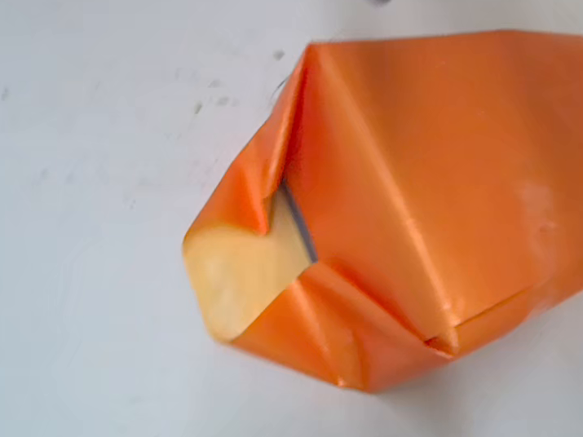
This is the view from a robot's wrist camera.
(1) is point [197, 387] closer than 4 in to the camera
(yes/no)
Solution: no
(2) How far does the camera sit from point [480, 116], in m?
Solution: 0.246
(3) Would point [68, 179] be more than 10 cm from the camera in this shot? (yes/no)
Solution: yes
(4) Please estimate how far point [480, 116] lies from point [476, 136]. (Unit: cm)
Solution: 1.3
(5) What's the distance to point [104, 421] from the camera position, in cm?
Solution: 21.4
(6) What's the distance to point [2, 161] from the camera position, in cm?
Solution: 23.9
